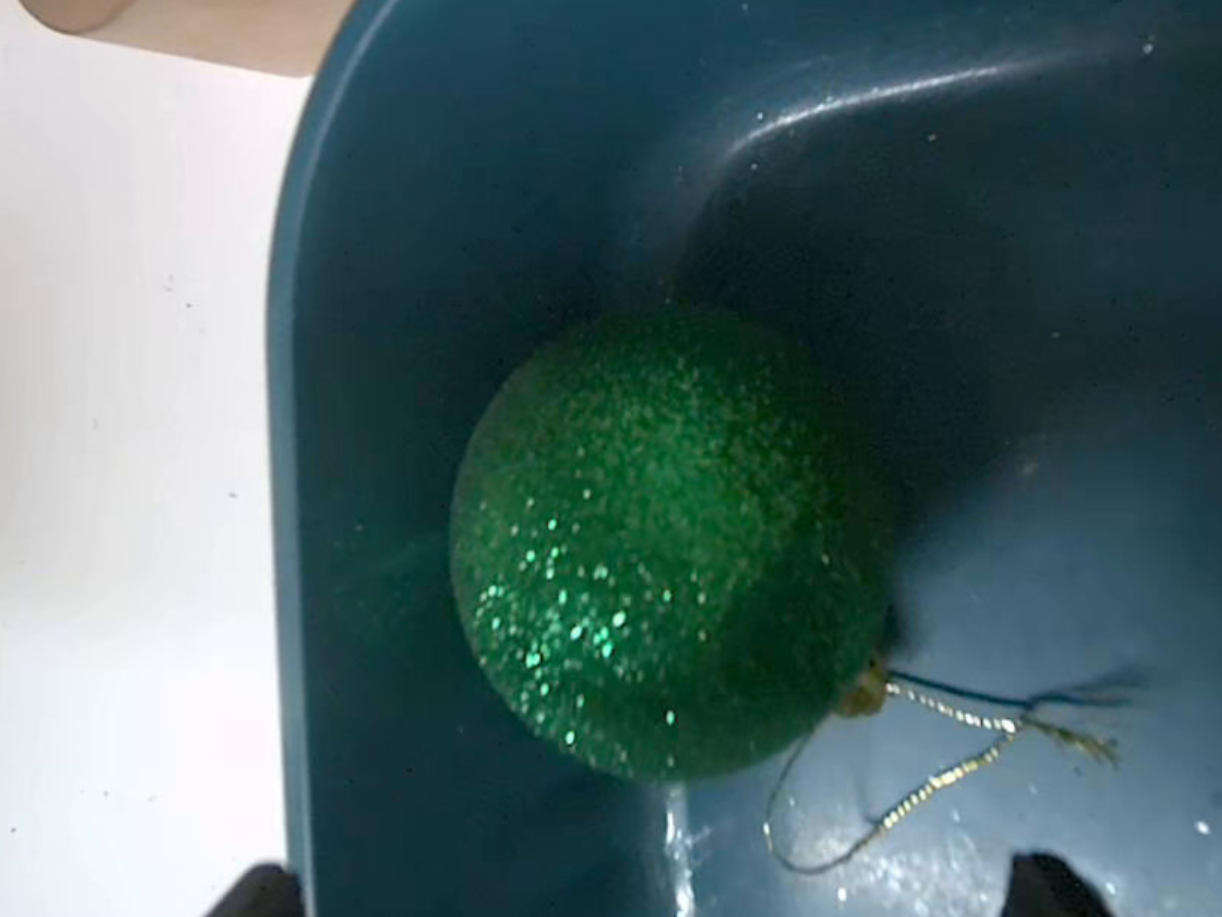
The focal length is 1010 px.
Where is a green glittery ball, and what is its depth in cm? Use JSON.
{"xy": [670, 546], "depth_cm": 11.0}
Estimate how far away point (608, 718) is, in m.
0.115
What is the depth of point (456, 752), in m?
0.150
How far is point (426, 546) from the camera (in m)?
0.145
